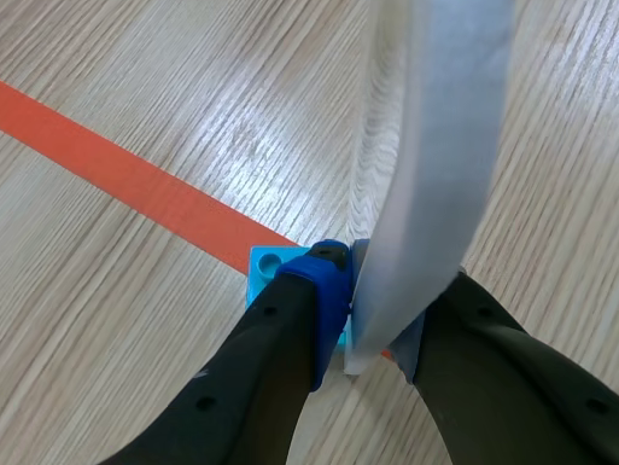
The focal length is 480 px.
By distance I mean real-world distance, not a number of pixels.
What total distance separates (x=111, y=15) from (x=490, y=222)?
213 mm

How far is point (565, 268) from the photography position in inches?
6.65

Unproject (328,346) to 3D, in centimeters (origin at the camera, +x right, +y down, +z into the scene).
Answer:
(0.5, 2.8, 11.5)

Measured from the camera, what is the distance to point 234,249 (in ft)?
0.638

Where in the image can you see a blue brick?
[269,275]

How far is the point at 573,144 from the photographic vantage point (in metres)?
0.183

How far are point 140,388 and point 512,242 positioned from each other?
152 mm

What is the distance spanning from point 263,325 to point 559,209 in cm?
13.7

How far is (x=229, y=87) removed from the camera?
22.0 centimetres

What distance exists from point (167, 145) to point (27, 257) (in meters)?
0.078

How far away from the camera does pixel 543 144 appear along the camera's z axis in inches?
7.29

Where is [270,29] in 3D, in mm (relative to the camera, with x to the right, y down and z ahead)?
(-18, -96, 226)

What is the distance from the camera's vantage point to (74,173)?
0.220 m

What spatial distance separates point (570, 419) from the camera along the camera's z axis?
6.2cm

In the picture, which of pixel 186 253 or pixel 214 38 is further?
pixel 214 38

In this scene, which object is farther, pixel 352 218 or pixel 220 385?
pixel 352 218

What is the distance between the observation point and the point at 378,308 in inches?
3.41
